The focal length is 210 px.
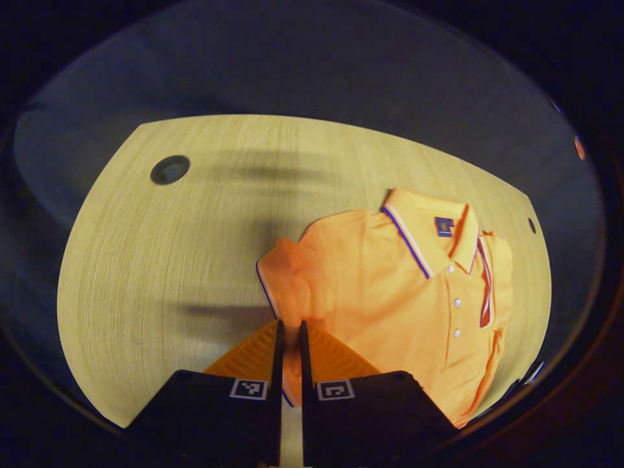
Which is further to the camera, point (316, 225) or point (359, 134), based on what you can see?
point (359, 134)

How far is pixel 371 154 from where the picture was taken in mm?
276

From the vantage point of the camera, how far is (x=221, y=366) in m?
0.075

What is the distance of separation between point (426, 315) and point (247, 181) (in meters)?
0.251

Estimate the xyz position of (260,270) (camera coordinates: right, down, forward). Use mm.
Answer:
(-42, 34, 164)

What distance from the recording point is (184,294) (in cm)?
14.6

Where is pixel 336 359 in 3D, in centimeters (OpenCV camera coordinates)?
(1.5, 7.6, 9.2)

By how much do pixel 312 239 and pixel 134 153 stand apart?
11.98 inches

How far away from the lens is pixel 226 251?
172 mm

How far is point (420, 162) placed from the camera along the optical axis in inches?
11.71

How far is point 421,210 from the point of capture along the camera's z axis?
0.233 metres

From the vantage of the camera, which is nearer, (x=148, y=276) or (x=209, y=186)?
(x=148, y=276)

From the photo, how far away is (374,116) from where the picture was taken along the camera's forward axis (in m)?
0.280

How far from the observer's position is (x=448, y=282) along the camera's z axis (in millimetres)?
198

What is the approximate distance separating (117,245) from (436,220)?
1.234ft

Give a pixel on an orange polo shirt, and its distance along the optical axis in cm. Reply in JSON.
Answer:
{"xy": [414, 292], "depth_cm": 18.7}

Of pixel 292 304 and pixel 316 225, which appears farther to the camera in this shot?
pixel 316 225

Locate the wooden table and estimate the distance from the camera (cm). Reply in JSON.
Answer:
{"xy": [168, 259], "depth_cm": 15.6}

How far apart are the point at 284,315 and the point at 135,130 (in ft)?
1.376
